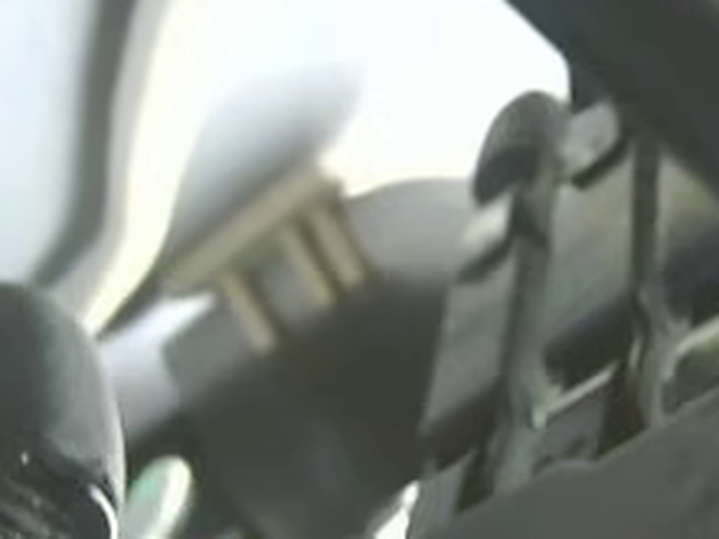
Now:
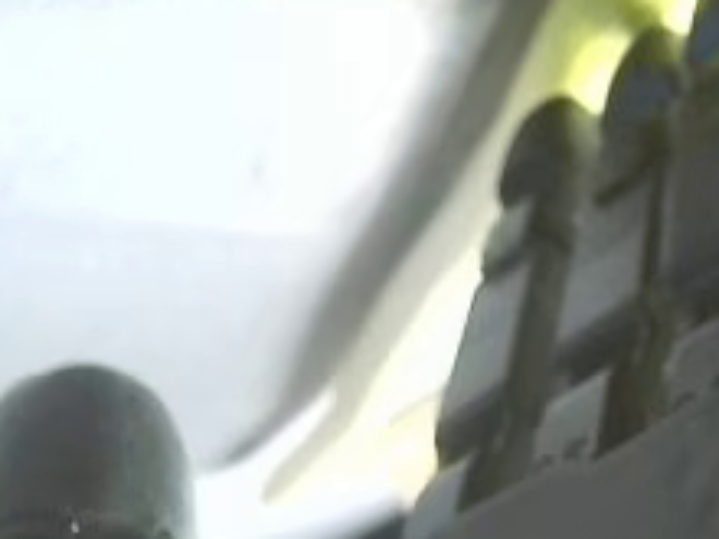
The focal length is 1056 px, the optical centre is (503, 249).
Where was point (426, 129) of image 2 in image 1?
out of view
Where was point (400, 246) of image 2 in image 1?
[130, 13]
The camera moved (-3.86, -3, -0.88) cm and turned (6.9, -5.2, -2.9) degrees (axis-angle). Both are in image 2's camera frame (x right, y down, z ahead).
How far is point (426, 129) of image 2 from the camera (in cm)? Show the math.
Match in image 1: out of view, so can't triangulate
Estimated depth ≈ 23.4 cm
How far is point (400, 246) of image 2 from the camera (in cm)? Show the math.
Match in image 1: (130, 13)
Lens distortion: small
Corrected for the turn = (130, 13) rotated by (-6.9, 5.2, 2.9) degrees = (250, 133)
Shift in x = 250 - 400 = -150 px
Pixels from centre = 250 - 503 = -253 px
Depth = (focal length · move right - pixels from centre · move ahead) / shift = (1056 · (-3.86) - (-253) · (-0.88)) / (-150) = (-4076.16 - 222.64) / (-150) = -4298.8 / (-150) = 28.7 cm
